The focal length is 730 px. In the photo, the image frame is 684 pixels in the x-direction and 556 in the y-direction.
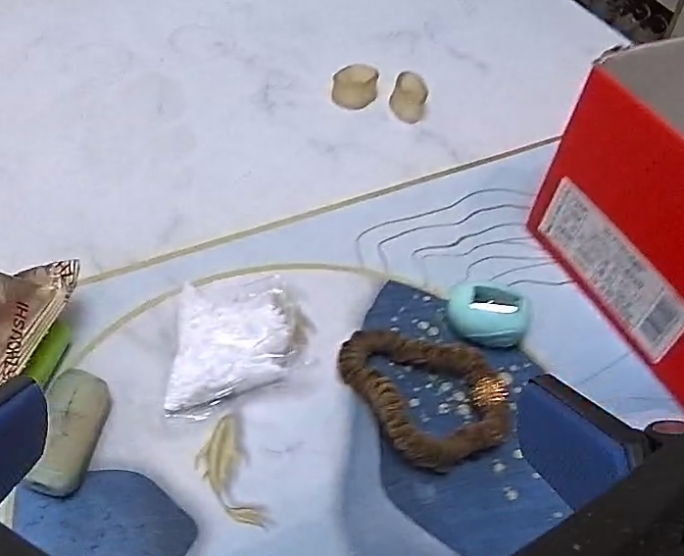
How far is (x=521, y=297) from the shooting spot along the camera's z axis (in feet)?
1.114

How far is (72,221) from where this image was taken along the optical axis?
1.144 ft

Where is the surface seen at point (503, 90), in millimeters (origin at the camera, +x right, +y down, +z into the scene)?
(114, -128, 492)

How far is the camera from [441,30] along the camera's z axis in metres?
0.531

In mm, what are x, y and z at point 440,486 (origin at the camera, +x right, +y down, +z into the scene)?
(41, 85, 291)

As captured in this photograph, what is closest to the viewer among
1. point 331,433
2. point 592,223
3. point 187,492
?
point 187,492

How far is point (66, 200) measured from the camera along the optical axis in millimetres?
357

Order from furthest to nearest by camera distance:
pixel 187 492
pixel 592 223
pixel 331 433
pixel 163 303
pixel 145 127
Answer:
pixel 145 127 → pixel 592 223 → pixel 163 303 → pixel 331 433 → pixel 187 492

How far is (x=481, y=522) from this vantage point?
11.13 inches

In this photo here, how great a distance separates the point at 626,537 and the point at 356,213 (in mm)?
320

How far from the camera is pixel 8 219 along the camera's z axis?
0.342 meters

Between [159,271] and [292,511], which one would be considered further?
[159,271]

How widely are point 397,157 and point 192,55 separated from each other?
0.503 feet

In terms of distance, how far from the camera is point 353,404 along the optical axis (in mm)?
310

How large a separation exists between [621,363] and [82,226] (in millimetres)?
277

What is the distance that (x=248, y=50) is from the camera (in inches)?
18.59

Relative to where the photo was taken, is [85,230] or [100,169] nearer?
[85,230]

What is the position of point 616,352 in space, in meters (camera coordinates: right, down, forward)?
(0.139, 0.039, 0.353)

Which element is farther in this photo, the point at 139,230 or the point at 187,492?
the point at 139,230

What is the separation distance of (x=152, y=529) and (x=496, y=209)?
254 mm

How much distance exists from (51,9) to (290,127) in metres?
0.209

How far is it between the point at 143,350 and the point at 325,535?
0.366 feet

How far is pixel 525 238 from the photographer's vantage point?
15.58 inches
